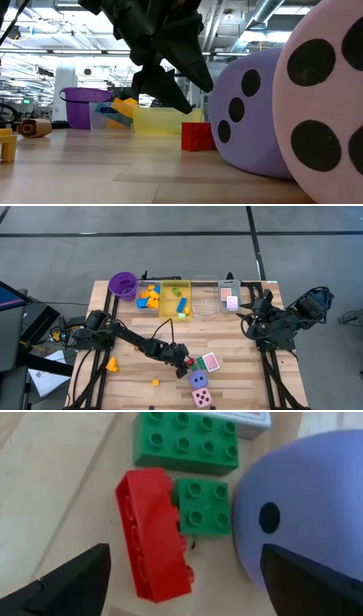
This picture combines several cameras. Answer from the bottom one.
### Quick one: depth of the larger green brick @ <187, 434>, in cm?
16.6 centimeters

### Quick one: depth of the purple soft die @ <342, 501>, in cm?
12.2 centimeters

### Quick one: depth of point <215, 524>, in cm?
15.9 centimeters

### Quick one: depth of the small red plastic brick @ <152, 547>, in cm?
13.2 centimeters

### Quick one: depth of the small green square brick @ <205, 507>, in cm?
16.0 centimeters

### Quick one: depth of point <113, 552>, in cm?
15.2 centimeters

